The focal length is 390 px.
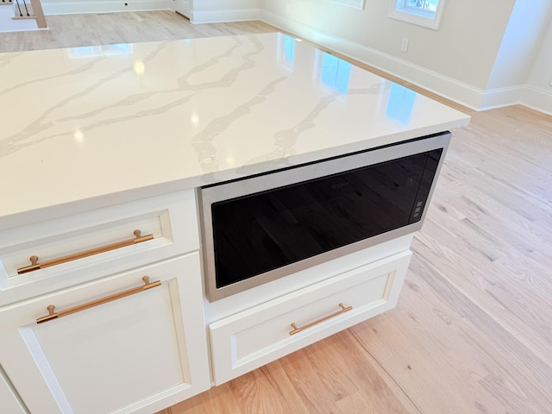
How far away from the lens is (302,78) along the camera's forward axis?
4.14 ft

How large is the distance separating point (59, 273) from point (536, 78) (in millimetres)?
4240

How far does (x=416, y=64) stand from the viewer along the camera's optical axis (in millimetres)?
4004

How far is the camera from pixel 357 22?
4.55 meters

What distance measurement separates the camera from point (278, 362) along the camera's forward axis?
1.40 metres

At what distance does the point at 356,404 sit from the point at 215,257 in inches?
29.8

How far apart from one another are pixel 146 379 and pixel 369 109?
94 cm

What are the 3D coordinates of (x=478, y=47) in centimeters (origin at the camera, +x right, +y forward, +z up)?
(177, 341, 139)

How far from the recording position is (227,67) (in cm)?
133

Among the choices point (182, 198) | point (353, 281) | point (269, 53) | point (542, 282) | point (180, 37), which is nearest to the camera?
point (182, 198)

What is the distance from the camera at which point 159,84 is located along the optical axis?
1157 mm

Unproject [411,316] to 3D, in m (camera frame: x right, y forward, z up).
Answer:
(0.56, 1.60, -0.45)

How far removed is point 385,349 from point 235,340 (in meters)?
0.65

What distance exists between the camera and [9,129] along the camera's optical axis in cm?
87

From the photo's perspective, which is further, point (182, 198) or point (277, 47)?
point (277, 47)

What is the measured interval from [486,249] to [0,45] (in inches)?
221

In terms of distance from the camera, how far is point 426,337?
1.52m

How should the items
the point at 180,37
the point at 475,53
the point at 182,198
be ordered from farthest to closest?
the point at 180,37 → the point at 475,53 → the point at 182,198

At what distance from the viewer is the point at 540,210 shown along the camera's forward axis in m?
2.26

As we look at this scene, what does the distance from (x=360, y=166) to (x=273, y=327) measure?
551mm

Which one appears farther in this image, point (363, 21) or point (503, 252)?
point (363, 21)

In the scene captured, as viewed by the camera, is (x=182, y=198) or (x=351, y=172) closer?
(x=182, y=198)

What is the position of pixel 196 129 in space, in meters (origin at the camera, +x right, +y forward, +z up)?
(-0.19, 0.91, 0.18)
